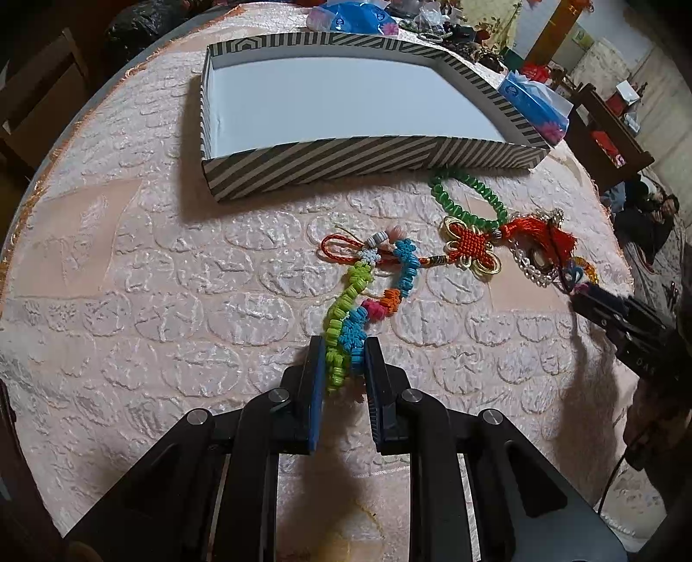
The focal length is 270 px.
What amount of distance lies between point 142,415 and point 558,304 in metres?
0.30

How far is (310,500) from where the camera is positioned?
3.89 inches

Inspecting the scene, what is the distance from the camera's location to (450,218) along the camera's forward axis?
0.17 metres

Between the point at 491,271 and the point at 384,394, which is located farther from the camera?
the point at 491,271

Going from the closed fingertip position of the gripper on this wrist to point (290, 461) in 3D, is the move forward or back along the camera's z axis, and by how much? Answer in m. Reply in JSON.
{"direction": "back", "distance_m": 0.025}

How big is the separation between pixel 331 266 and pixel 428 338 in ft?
0.22

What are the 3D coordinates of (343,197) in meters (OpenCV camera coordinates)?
(0.001, -0.054, 0.163)

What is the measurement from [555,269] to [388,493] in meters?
0.21

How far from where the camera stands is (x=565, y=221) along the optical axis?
8.49 inches

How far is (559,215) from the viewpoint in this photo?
204 millimetres

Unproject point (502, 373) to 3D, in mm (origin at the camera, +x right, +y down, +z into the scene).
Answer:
(101, 57, 140)

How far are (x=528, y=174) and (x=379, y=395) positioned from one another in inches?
11.69

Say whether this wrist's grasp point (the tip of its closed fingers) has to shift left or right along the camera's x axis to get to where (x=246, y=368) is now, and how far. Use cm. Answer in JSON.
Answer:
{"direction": "left", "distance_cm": 4.6}

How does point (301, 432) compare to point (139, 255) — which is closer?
point (301, 432)

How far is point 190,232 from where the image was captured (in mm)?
136

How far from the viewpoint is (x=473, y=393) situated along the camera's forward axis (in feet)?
0.43

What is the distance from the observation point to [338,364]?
0.12m

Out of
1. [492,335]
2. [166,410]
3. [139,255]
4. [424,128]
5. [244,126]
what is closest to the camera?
[166,410]

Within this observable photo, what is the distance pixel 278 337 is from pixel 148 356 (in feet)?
0.24

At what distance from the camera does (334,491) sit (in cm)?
10.3

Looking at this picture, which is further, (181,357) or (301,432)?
(181,357)

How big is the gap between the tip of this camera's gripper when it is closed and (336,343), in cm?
1.1

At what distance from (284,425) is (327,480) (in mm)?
65

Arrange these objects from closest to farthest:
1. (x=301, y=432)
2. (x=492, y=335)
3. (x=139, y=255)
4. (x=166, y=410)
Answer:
(x=301, y=432)
(x=166, y=410)
(x=139, y=255)
(x=492, y=335)

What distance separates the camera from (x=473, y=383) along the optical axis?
0.441 feet

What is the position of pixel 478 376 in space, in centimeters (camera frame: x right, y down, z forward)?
(8.1, 5.5, 13.7)

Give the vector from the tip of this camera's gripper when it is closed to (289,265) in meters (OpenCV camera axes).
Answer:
(-0.028, -0.044, 0.010)
